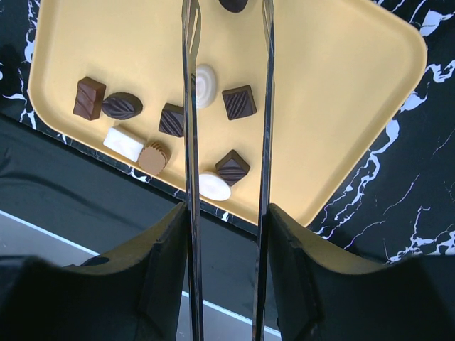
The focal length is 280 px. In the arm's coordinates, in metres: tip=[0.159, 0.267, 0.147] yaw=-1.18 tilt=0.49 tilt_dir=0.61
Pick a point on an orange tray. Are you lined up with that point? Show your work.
Orange tray: pixel (351, 60)
Spot straight below the gripper: (244, 140)
Gap right in the image ≈ 0.090 m
Gap up in the image ≈ 0.072 m
Image right, in the arm's axes = (cos(yaw), sin(yaw)) = (cos(-1.18), sin(-1.18)) = (0.381, -0.925)
Image up, in the arm's axes = (-sin(yaw), cos(yaw)) = (0.925, 0.381)
Move = gap right × image right + gap up × image up = 0.090 × (0.381, -0.925) + 0.072 × (0.925, 0.381) = (0.101, -0.056) m
Target = tip + move = (0.159, 0.267) + (0.101, -0.056) = (0.260, 0.211) m
Length of the move = √(0.101² + (-0.056)²) = 0.115 m
Lined up (within 0.02 m)? 0.115 ≥ 0.02, so no
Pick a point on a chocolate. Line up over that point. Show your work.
Chocolate: pixel (90, 90)
Spot straight below the gripper: (244, 140)
Gap right in the image ≈ -0.139 m
Gap up in the image ≈ 0.050 m
Image right, in the arm's axes = (cos(yaw), sin(yaw)) = (cos(-1.18), sin(-1.18)) = (0.381, -0.925)
Image up, in the arm's axes = (-sin(yaw), cos(yaw)) = (0.925, 0.381)
Move = gap right × image right + gap up × image up = -0.139 × (0.381, -0.925) + 0.050 × (0.925, 0.381) = (-0.007, 0.148) m
Target = tip + move = (0.159, 0.267) + (-0.007, 0.148) = (0.152, 0.415) m
Length of the move = √((-0.007)² + 0.148²) = 0.148 m
Already lined up (within 0.02 m)? 0.148 ≥ 0.02, so no
